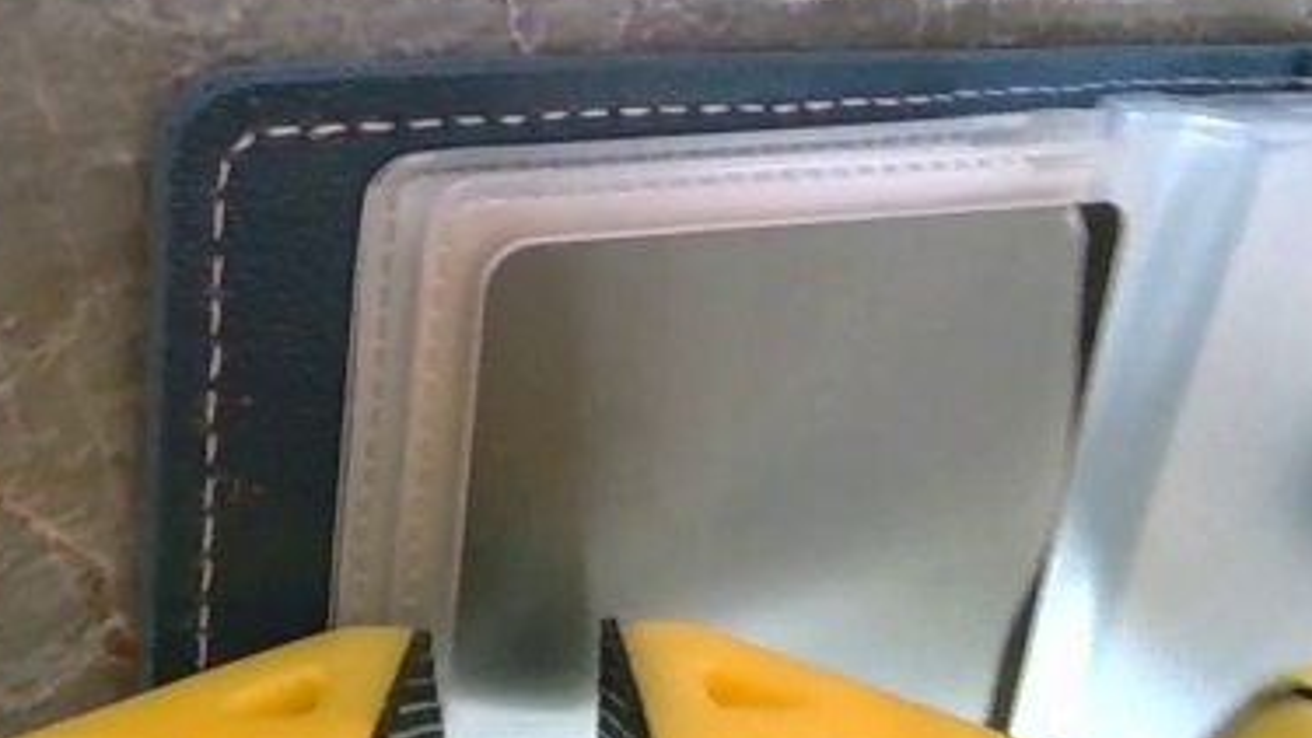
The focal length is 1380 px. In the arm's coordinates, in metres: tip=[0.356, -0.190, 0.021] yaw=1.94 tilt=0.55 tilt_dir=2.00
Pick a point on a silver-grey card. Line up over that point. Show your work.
Silver-grey card: at (788, 417)
Where the gripper would land: (482, 653)
Offset right in the picture ≈ 0.026 m
Offset up in the picture ≈ 0.010 m
Picture right, in the arm's axes = (cos(yaw), sin(yaw)) = (cos(1.94), sin(1.94)) = (-0.361, 0.933)
Picture up, in the arm's axes = (-sin(yaw), cos(yaw)) = (-0.933, -0.361)
Move = offset right × picture right + offset up × picture up = 0.026 × (-0.361, 0.933) + 0.010 × (-0.933, -0.361) = (-0.019, 0.021) m
Goal = tip + move = (0.356, -0.190) + (-0.019, 0.021) = (0.337, -0.169) m
Distance to move = √((-0.019)² + 0.021²) = 0.028 m
Lined up to begin with (within 0.02 m)? 0.028 ≥ 0.02, so no
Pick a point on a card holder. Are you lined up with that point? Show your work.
Card holder: at (257, 382)
Where the gripper would land: (482, 653)
Offset right in the picture ≈ -0.013 m
Offset up in the picture ≈ 0.025 m
Picture right, in the arm's axes = (cos(yaw), sin(yaw)) = (cos(1.94), sin(1.94)) = (-0.361, 0.933)
Picture up, in the arm's axes = (-sin(yaw), cos(yaw)) = (-0.933, -0.361)
Move = offset right × picture right + offset up × picture up = -0.013 × (-0.361, 0.933) + 0.025 × (-0.933, -0.361) = (-0.019, -0.021) m
Goal = tip + move = (0.356, -0.190) + (-0.019, -0.021) = (0.337, -0.211) m
Distance to move = √((-0.019)² + (-0.021)²) = 0.028 m
Lined up (within 0.02 m)? 0.028 ≥ 0.02, so no
